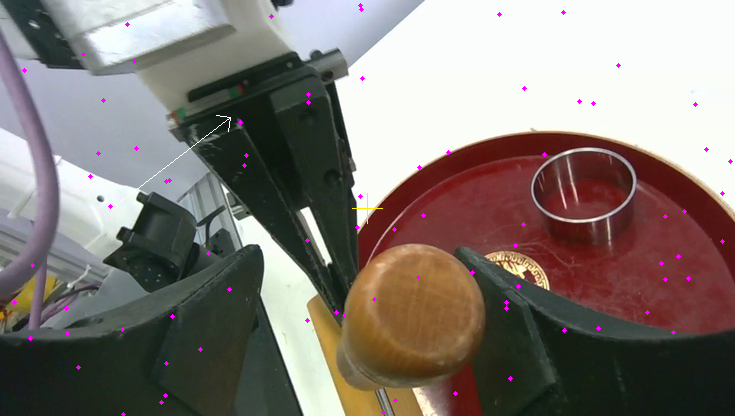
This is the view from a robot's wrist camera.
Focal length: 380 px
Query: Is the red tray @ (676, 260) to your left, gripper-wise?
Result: Nope.
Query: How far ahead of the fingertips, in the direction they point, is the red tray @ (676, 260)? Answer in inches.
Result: The forward distance from the fingertips along the gripper's pointing direction to the red tray @ (676, 260) is 2.2 inches.
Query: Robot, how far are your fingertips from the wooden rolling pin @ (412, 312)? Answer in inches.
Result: From the fingertips, the distance to the wooden rolling pin @ (412, 312) comes to 2.8 inches.
